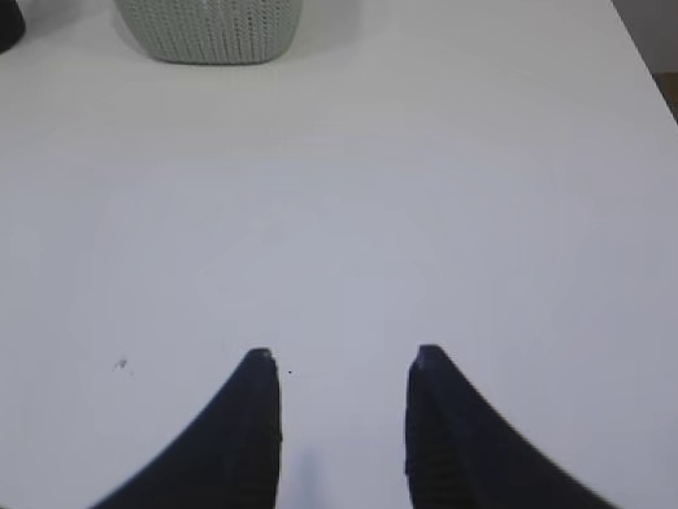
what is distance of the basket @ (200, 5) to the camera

Roughly 45.8 centimetres.

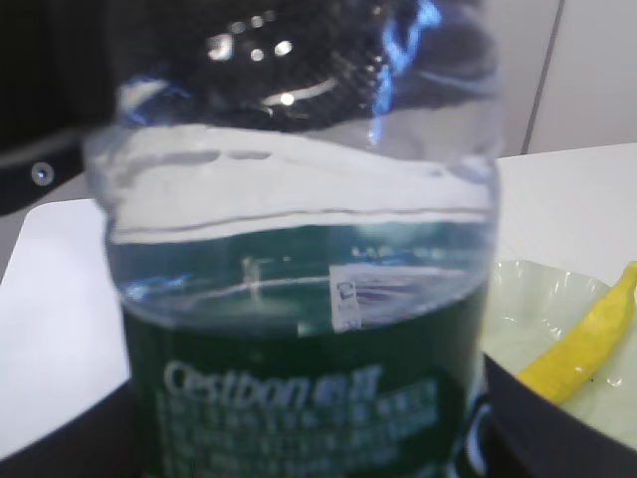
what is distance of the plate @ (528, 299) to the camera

Roughly 51.3 centimetres.

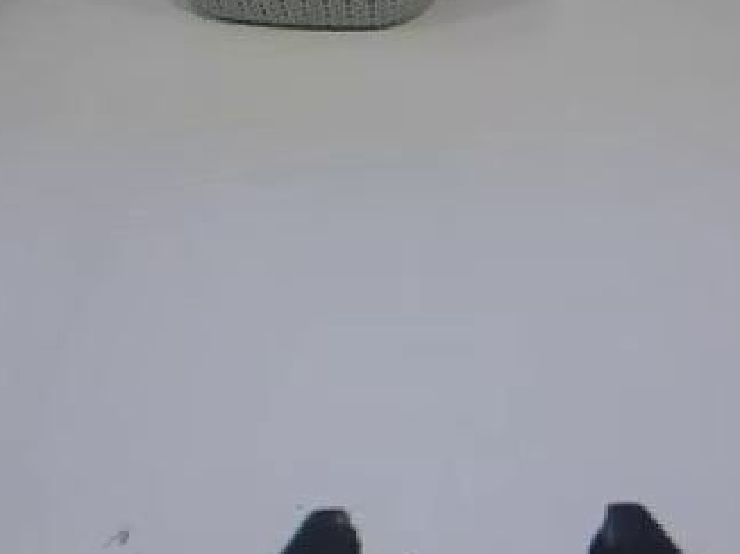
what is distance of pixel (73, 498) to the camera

Roughly 38.0 centimetres.

